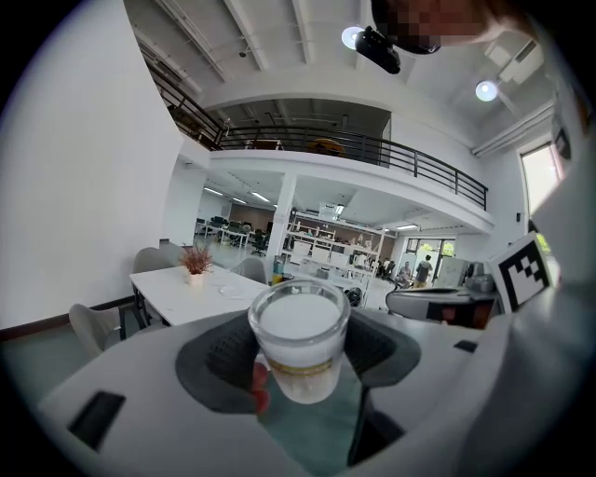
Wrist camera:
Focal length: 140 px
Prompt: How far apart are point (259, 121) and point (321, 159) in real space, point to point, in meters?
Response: Roughly 5.21 m.

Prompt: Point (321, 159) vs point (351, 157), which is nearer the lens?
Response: Point (321, 159).

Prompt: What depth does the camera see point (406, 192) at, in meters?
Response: Roughly 2.34 m.

